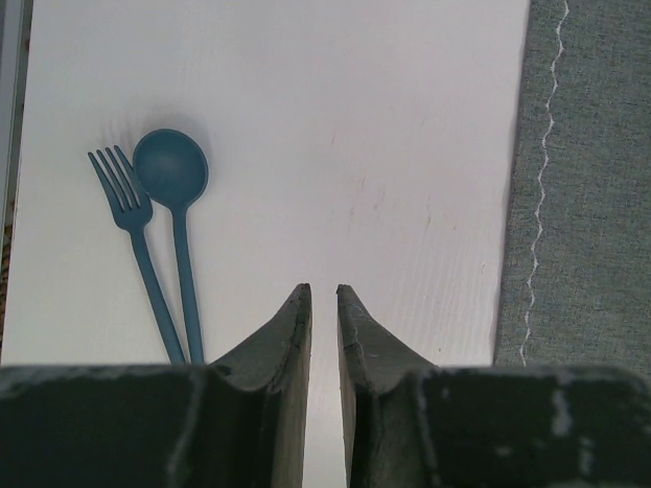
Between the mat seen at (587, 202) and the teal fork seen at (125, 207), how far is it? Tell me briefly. About 28.9 cm apart.
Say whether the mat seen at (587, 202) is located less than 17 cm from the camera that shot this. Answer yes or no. no
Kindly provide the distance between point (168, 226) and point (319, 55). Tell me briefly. It's about 13.8 cm.
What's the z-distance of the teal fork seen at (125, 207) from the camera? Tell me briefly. The camera is 24.0 cm from the teal fork seen at (125, 207).
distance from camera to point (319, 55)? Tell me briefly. About 24.5 cm from the camera.
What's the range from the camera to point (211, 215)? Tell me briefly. About 24.9 cm.
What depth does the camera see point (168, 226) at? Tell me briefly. 24.8 cm from the camera.
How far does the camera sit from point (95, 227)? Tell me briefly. 24.5 cm.
